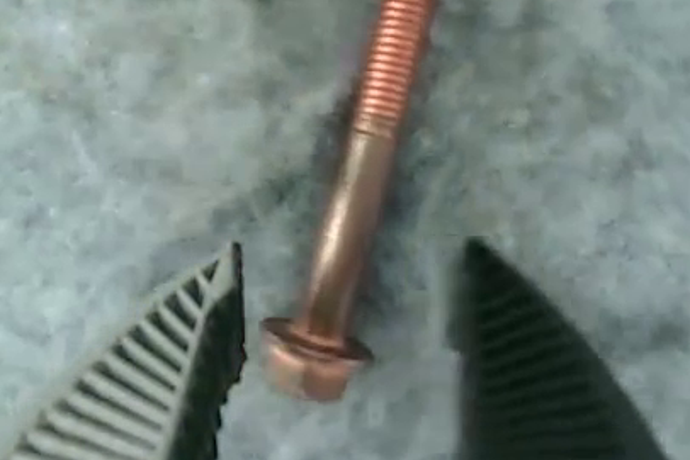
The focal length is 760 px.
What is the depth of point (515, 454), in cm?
8.5
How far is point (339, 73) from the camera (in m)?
0.12
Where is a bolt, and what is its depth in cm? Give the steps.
Position in the image: (350, 182)
Edge pixels: (307, 398), (374, 26)
Size in pixels = √((374 - 307)² + (398 - 26)²) = 378 px
True size ≈ 6.0 cm
Distance = focal length × true size / size in pixels = 760 × 6.0 / 378 = 12.1 cm
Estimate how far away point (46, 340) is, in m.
0.13
